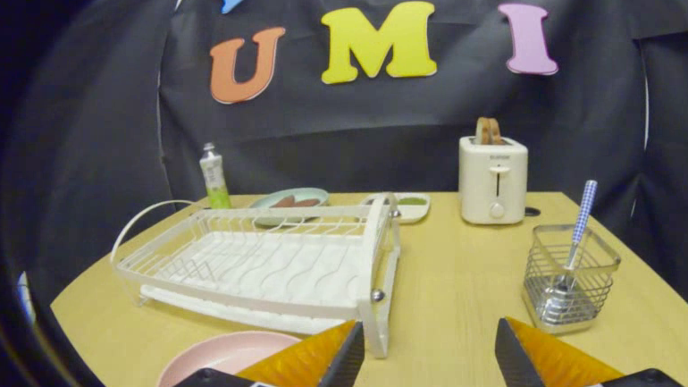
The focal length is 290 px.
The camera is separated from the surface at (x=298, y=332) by 10.4 in.
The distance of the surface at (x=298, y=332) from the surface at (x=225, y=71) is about 38.5 in.
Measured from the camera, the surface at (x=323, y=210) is 18.0 in away.
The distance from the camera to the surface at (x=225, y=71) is 34.5 in.
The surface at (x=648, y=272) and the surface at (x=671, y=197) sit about 21.4 in from each other.
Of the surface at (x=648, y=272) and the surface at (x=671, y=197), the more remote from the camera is the surface at (x=671, y=197).
